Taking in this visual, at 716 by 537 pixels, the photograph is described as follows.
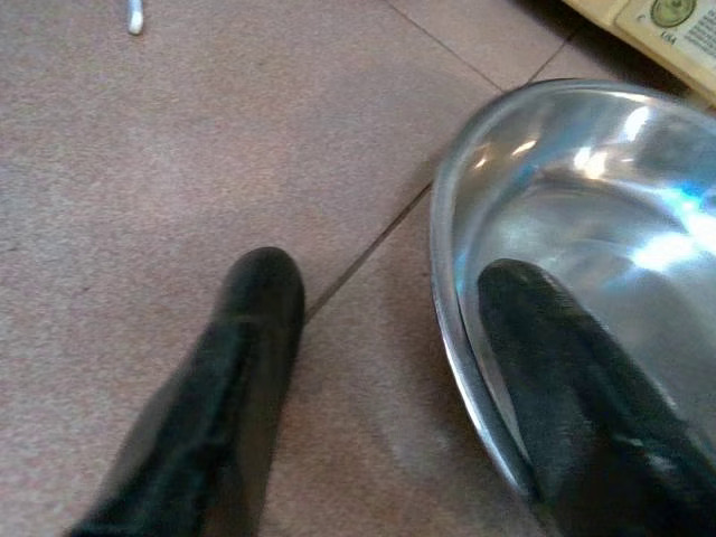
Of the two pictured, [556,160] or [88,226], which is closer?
[88,226]

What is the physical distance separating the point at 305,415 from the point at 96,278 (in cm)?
5.7

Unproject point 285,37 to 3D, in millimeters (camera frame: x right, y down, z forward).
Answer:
(-29, -92, 175)

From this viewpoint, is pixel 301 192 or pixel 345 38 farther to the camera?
pixel 345 38

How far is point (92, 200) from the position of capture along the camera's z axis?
0.366 ft

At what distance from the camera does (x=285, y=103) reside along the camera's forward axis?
0.508ft

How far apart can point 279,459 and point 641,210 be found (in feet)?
0.52

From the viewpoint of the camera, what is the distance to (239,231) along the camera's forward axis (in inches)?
4.79

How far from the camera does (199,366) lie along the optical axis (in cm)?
6.6

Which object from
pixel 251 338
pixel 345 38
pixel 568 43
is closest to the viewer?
pixel 251 338

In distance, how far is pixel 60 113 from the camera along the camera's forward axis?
0.399 ft

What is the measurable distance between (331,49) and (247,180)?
8.3 centimetres

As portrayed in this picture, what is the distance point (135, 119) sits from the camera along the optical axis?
0.425 ft

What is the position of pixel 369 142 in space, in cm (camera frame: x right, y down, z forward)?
(0.3, -4.5, 15.9)

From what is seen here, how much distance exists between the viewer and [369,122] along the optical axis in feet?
0.54

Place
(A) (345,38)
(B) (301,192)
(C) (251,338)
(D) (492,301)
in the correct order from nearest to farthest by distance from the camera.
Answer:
(C) (251,338)
(D) (492,301)
(B) (301,192)
(A) (345,38)

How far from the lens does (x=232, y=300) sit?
0.283ft

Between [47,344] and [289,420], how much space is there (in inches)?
2.05

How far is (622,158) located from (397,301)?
0.363ft

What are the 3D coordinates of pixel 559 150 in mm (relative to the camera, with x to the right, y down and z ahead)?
(73, -44, 163)

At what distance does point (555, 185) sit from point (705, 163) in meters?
0.05

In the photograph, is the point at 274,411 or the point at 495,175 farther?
the point at 495,175

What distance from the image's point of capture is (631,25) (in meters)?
0.25
